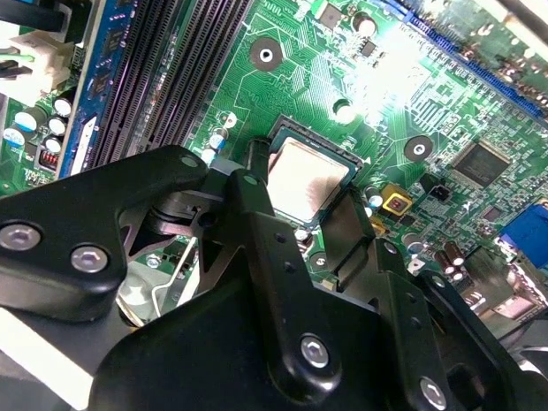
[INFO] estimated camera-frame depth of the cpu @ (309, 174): 5.9 in
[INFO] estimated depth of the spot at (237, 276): 3.3 in
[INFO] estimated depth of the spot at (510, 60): 3.1 in
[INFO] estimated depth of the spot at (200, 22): 4.7 in
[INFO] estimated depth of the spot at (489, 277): 6.6 in
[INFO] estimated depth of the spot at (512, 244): 6.7 in
